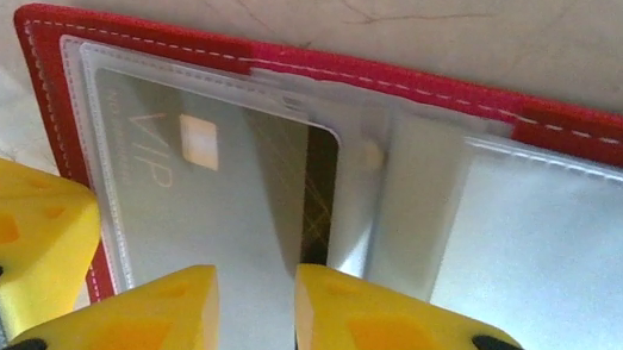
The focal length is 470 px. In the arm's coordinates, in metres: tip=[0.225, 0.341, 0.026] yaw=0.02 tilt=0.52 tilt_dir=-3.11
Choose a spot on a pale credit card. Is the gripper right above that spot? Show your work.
Pale credit card: pixel (218, 194)
Where the gripper would land: (276, 259)
Gap right in the picture ≈ -0.014 m
Gap up in the picture ≈ 0.013 m
Picture right, in the arm's axes = (cos(yaw), sin(yaw)) = (cos(0.02), sin(0.02)) = (1.000, 0.020)
Picture up, in the arm's axes = (-sin(yaw), cos(yaw)) = (-0.020, 1.000)
Move = gap right × picture right + gap up × picture up = -0.014 × (1.000, 0.020) + 0.013 × (-0.020, 1.000) = (-0.014, 0.013) m
Target = tip + move = (0.225, 0.341) + (-0.014, 0.013) = (0.211, 0.354) m
Length of the move = √((-0.014)² + 0.013²) = 0.019 m
Lined up (within 0.02 m)? 0.019 < 0.02, so yes
